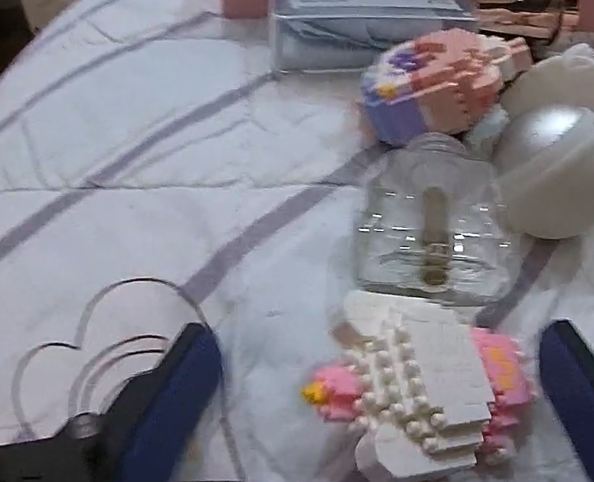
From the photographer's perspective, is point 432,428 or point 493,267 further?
point 493,267

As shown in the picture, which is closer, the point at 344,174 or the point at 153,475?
the point at 153,475

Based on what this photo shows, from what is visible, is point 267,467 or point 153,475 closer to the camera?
point 153,475

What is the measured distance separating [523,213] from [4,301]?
0.17 meters

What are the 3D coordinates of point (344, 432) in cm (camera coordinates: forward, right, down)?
(10.9, 1.0, 4.7)

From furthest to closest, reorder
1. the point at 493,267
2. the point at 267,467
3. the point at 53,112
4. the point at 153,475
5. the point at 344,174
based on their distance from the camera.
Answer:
1. the point at 53,112
2. the point at 344,174
3. the point at 493,267
4. the point at 267,467
5. the point at 153,475

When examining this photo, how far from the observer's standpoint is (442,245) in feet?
0.42

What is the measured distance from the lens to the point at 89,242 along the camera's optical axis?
14.3cm

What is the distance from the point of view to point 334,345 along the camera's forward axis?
0.401 ft

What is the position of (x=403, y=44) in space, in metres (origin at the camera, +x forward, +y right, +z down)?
(0.171, 0.041, -0.077)

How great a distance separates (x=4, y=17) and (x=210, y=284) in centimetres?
223.2

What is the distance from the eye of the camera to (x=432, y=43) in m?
0.16

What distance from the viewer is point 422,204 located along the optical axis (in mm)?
137

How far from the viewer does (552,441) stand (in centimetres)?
10.2

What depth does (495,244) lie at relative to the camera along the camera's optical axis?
13.1cm

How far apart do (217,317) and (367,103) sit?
0.09 meters

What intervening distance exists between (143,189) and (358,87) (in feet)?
0.31

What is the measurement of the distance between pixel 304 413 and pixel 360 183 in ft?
0.26

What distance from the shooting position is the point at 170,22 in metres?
0.22

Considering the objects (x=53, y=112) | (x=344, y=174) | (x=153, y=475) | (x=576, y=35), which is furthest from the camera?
(x=576, y=35)

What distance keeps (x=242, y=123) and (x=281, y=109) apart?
17 millimetres

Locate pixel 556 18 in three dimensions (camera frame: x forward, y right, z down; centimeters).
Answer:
(17.6, 11.8, -10.3)

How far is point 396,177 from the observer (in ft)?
0.47
